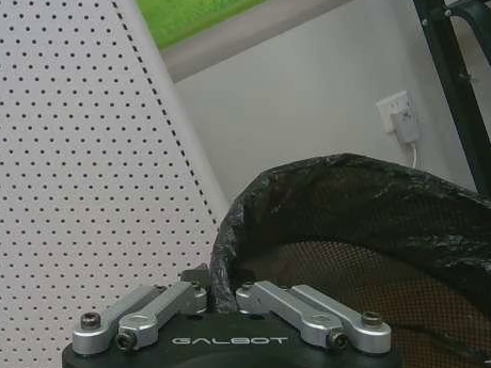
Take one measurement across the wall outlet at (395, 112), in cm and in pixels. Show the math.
Real size ≈ 7.7 cm
Edge pixels: (381, 117), (411, 107)
Size in the image = √((411 − 381)² + (117 − 107)²) = 32 px
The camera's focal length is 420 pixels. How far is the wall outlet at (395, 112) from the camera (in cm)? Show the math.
Depth = focal length × real size ÷ size in the image = 420 × 7.7 ÷ 32 = 101.1 cm
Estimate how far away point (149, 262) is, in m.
0.57
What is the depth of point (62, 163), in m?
0.53
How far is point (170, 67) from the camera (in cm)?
102.8
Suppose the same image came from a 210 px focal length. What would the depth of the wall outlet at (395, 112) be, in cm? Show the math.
Depth = focal length × real size ÷ size in the image = 210 × 7.7 ÷ 32 = 50.5 cm
